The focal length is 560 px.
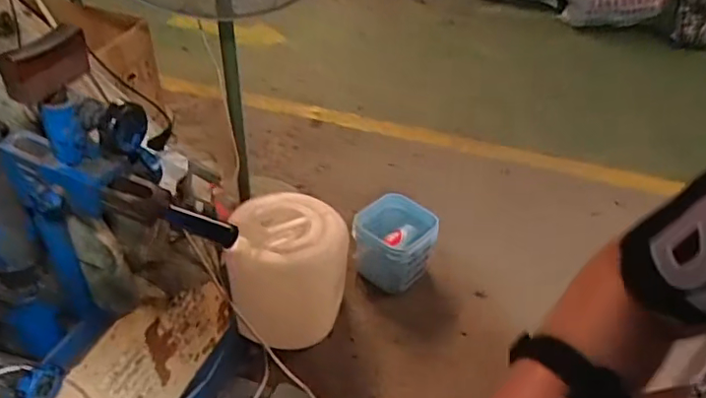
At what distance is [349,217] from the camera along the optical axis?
1.907m

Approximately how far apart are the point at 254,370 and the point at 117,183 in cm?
85.8

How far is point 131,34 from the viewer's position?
1268 mm

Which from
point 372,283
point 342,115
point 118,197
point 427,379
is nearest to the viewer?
point 118,197

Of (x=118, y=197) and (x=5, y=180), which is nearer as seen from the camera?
(x=118, y=197)

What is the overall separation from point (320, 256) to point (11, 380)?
752mm

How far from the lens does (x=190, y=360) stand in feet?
3.708

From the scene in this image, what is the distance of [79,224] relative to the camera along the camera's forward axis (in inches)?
30.63

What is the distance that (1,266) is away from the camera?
0.813 meters

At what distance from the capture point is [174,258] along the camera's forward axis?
90.2cm

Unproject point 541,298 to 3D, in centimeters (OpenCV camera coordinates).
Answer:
(73.0, 38.7, 211.3)

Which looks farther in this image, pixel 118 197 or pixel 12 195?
pixel 12 195

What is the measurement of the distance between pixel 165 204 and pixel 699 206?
0.520 meters

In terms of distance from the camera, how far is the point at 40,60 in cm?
54.8

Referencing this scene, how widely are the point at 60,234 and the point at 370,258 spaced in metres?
0.971

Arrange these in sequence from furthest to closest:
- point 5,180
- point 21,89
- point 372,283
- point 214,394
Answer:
point 372,283, point 214,394, point 5,180, point 21,89

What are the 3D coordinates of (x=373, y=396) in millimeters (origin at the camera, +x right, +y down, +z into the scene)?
(55, 510, 1422)

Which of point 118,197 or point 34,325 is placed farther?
point 34,325

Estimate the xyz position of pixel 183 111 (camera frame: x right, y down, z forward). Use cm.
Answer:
(-68.6, -35.1, 240.2)

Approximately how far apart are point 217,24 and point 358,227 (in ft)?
2.087

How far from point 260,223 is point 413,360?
1.845 feet

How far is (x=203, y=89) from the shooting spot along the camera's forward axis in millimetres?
2529

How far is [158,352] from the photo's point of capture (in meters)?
1.004
